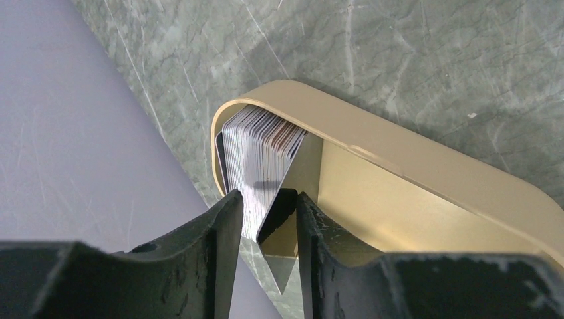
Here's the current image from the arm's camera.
Point (320, 221) is at a depth of 10 cm.
Point (164, 145) is at a depth of 32 cm.
Point (469, 128) is at a depth of 13 cm.
Point (476, 254) is at a depth of 3 cm.
Point (531, 80) is at a depth of 11 cm.
